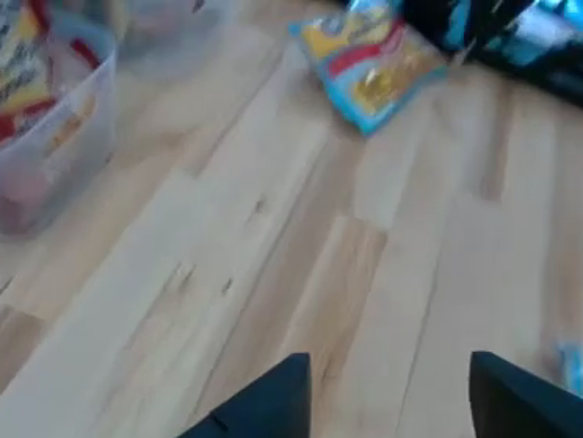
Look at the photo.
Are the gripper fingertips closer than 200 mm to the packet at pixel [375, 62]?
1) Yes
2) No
2
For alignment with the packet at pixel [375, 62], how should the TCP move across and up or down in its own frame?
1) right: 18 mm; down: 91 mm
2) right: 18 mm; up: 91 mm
2
